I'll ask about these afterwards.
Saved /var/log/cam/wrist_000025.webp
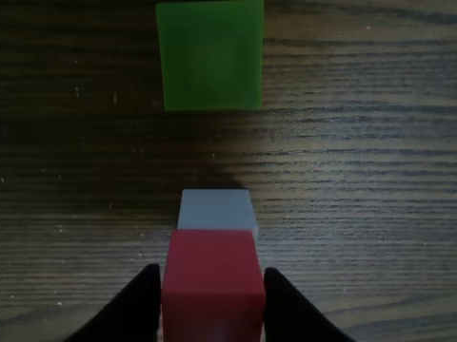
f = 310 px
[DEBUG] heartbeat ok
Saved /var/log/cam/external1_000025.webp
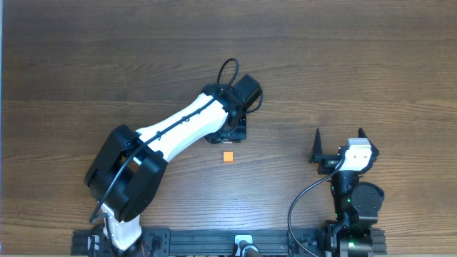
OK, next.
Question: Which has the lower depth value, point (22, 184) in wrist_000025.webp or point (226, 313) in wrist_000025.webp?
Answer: point (226, 313) in wrist_000025.webp

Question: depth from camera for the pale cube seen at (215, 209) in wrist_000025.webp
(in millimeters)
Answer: 107

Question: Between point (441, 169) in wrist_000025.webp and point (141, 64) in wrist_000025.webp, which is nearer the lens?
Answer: point (141, 64) in wrist_000025.webp

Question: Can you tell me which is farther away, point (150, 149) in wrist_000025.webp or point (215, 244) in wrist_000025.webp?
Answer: point (150, 149) in wrist_000025.webp

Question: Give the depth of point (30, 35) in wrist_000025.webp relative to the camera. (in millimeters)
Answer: 94

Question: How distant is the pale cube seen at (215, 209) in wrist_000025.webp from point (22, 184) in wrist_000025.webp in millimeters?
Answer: 76

